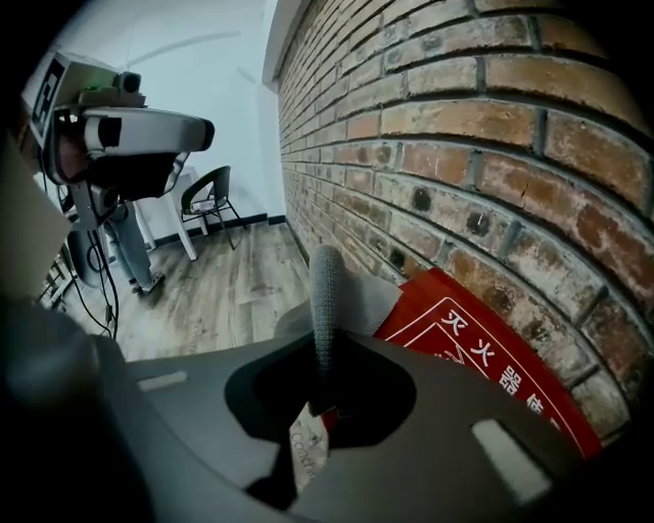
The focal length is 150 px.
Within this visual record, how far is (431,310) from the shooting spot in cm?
12.9

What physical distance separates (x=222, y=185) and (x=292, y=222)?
70.0 centimetres

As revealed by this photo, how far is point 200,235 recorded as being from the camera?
150.5 centimetres

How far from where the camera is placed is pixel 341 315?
0.107 m

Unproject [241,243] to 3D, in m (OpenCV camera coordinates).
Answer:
(-0.800, -0.115, 1.330)

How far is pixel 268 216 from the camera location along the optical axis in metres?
1.635

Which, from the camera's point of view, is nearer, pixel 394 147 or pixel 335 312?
pixel 335 312

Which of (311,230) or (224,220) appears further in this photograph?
(224,220)

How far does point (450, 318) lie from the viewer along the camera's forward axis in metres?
0.118

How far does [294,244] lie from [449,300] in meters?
1.243

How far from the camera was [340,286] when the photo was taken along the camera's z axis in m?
0.108

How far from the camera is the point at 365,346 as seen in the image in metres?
0.074

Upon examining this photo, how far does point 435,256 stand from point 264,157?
65.35 inches

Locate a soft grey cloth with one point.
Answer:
(373, 297)

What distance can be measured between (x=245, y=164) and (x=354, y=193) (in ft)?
4.908

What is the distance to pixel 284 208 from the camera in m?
1.624

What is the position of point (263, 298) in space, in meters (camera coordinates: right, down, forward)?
(-0.361, 0.242, 0.814)

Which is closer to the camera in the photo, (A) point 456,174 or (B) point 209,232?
(A) point 456,174
